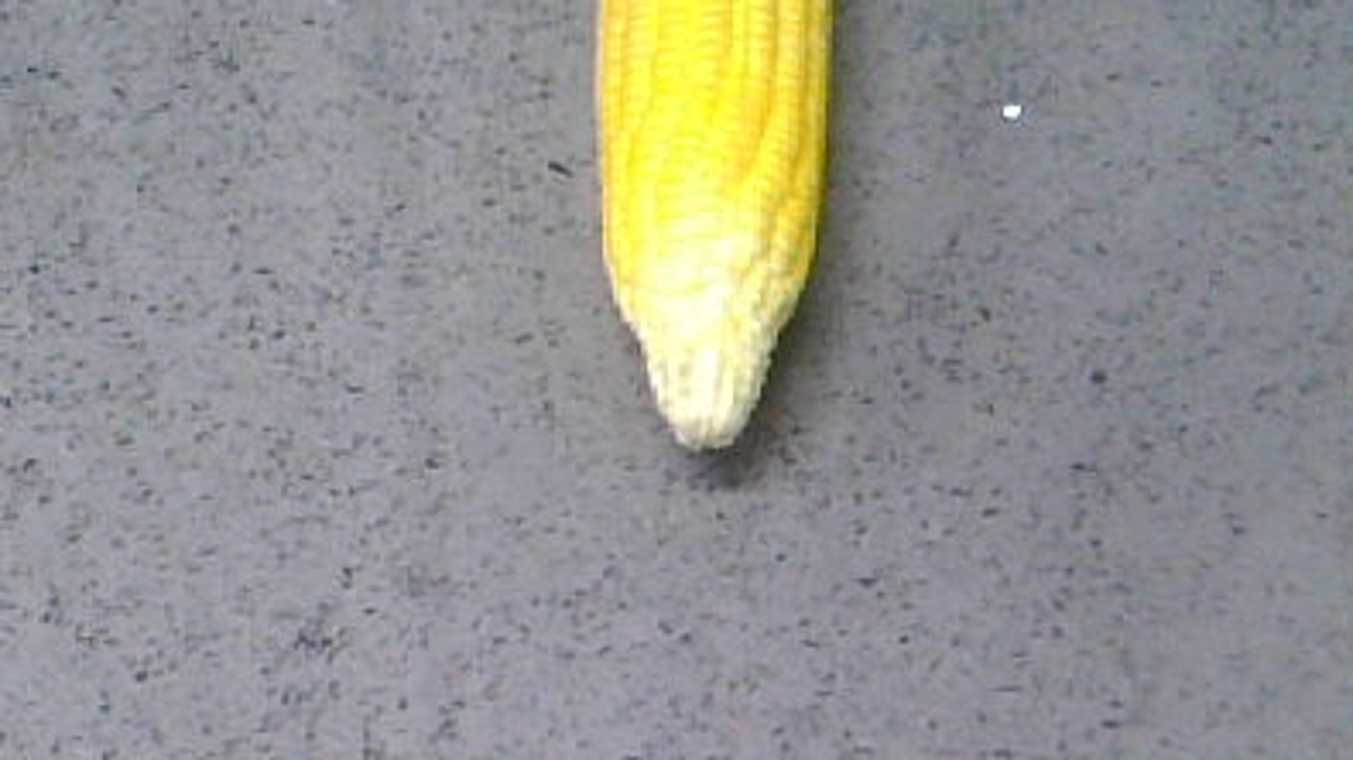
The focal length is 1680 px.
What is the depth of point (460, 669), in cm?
30.7
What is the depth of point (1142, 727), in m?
0.301
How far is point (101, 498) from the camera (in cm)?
32.8
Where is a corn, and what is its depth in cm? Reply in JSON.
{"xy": [710, 63], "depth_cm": 33.7}
